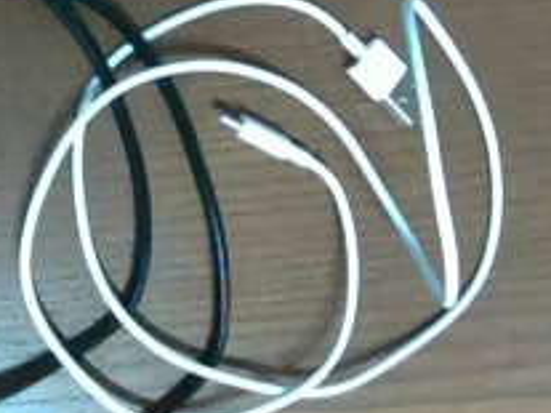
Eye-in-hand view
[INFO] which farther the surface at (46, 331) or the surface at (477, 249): The surface at (477, 249)
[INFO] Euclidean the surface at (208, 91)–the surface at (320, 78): 1.4 inches
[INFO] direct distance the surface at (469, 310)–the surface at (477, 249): 0.8 inches
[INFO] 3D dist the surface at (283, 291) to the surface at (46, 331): 2.9 inches
